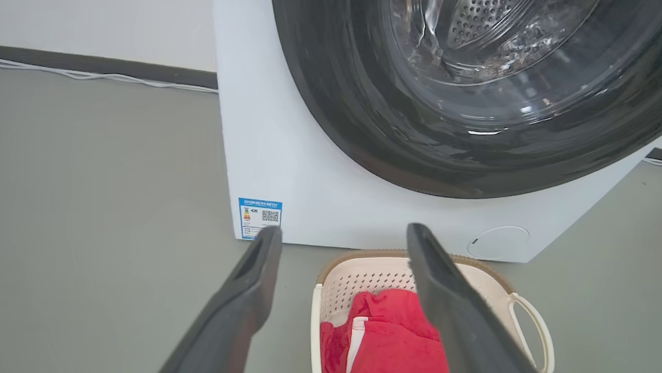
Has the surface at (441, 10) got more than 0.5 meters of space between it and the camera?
nope
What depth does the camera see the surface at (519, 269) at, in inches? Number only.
24.6
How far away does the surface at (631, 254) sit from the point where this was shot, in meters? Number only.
0.686
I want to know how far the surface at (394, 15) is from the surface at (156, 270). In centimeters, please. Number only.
51.3
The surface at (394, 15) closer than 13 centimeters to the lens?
nope
